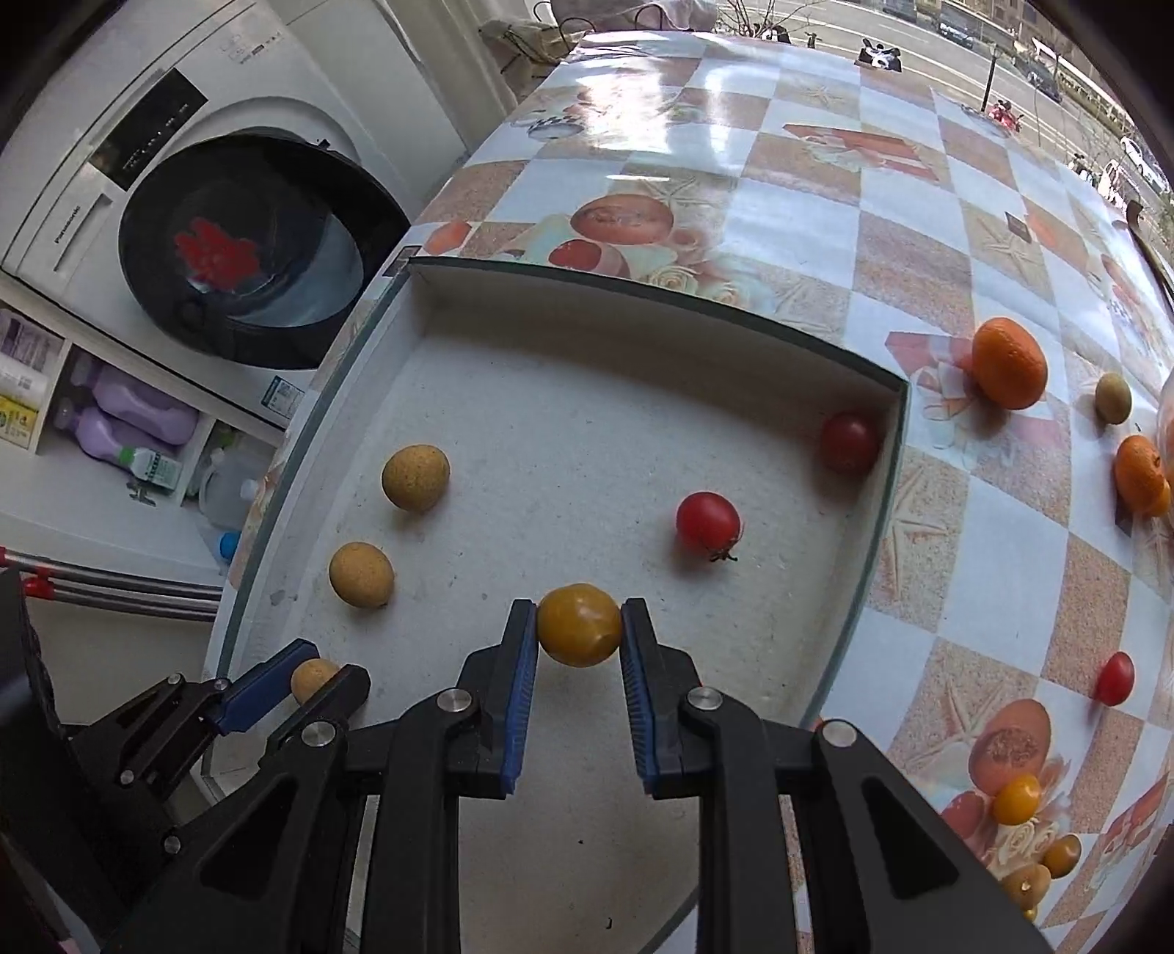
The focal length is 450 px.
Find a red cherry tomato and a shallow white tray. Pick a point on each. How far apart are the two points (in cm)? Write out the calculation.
Red cherry tomato: at (706, 518), depth ~ 13.0 cm
Shallow white tray: at (580, 402), depth ~ 16.9 cm
Offset in the image plane ~ 5.7 cm
Depth offset = 16.9 - 13.0 = 3.9 cm
Distance = sqrt(offset in the image plane**2 + depth offset**2) = sqrt(5.7**2 + 3.9**2) = 6.9 cm
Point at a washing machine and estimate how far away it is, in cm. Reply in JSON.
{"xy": [242, 230], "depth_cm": 35.8}
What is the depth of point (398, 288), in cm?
17.7
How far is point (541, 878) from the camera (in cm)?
12.6
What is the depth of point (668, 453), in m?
0.15
